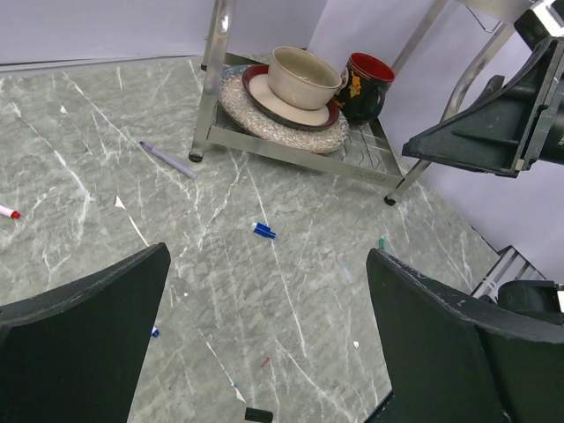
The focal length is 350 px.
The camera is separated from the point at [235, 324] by 43.9 cm.
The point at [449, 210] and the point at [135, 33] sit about 73.6 cm from each other.
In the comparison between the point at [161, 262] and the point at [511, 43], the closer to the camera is the point at [161, 262].
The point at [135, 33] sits 65.7 cm from the camera.
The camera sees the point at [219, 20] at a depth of 43.7 cm.
